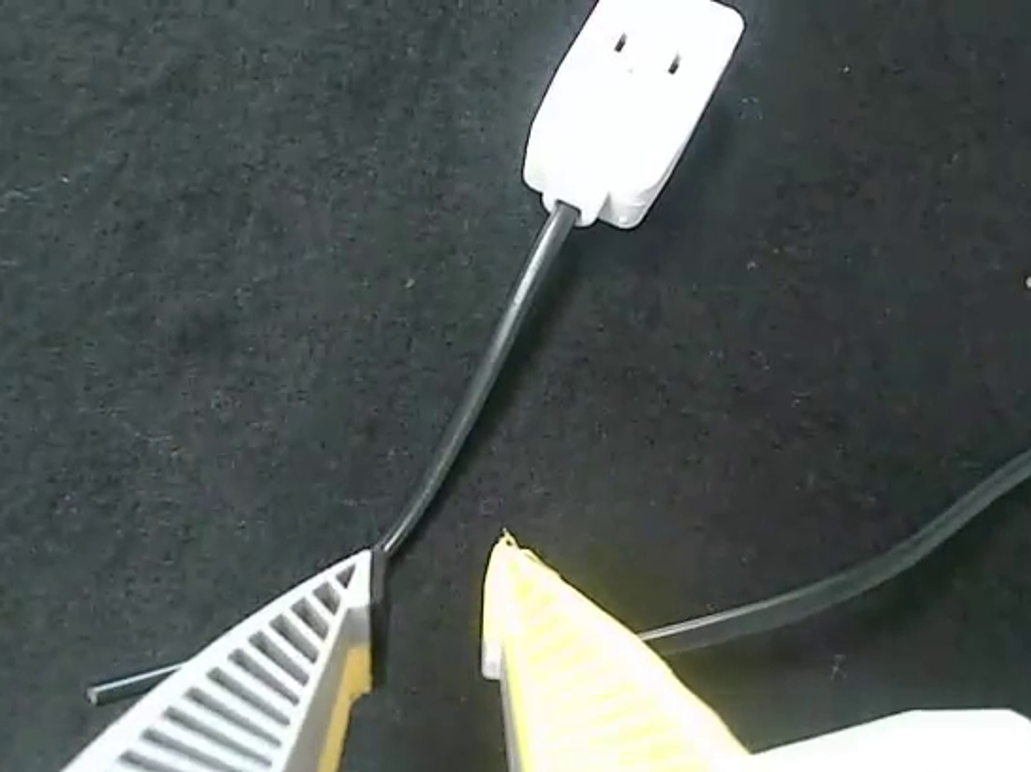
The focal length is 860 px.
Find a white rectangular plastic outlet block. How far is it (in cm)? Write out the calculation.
Pixel: (633, 85)
Opposite edges: (559, 67), (690, 135)
Size in the image = sqrt((690 - 559)^2 + (135 - 67)^2) = 148 px
Real size: about 3.0 cm
Depth = focal length * real size / size in the image = 860 * 3.0 / 148 = 17.4 cm
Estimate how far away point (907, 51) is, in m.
0.201
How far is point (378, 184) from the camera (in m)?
0.184
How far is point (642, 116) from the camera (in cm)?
17.3
